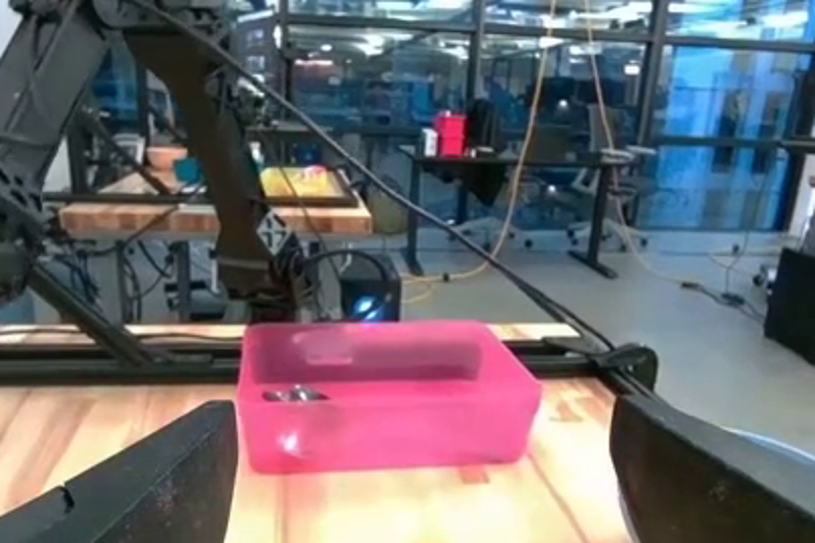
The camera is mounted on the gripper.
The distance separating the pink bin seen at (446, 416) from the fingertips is 43.5 centimeters.
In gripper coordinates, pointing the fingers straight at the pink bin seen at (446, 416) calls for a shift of 4.4 centimeters to the right and 20.6 centimeters down.
